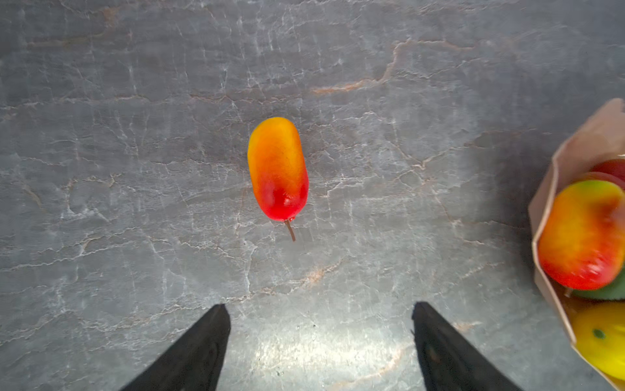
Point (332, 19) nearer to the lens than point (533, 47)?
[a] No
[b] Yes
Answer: b
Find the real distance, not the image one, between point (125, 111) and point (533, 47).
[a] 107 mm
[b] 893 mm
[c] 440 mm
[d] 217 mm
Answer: c
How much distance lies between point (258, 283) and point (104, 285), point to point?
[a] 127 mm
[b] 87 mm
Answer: a
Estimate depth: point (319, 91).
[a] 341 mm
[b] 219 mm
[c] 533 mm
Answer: b
